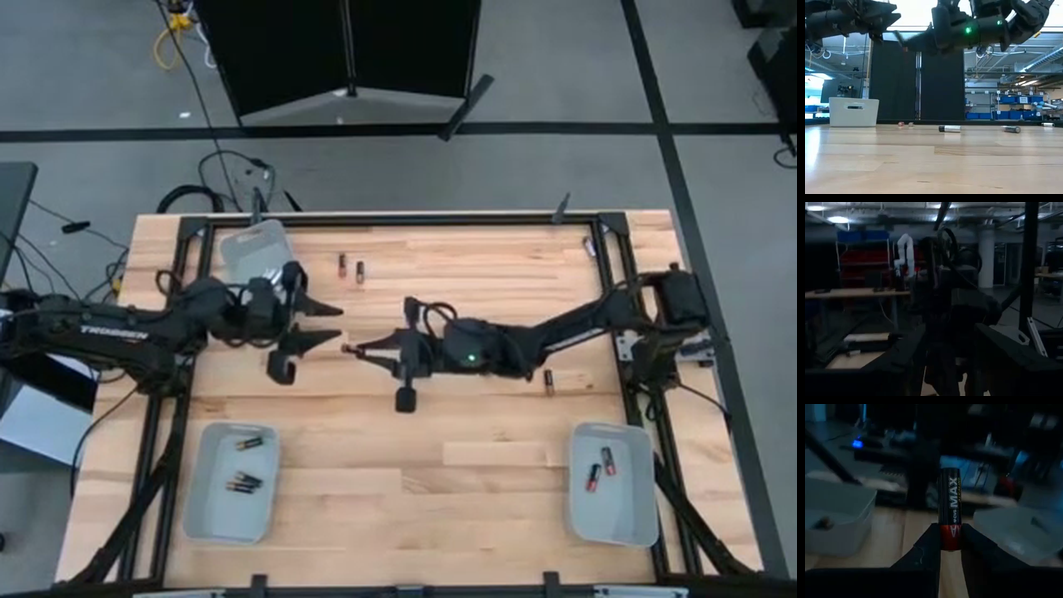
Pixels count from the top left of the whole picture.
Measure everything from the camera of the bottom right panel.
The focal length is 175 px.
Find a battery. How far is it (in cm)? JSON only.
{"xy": [948, 506], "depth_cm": 10.0}
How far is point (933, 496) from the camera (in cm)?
50.7
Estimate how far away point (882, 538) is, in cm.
36.9
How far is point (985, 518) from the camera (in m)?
0.401
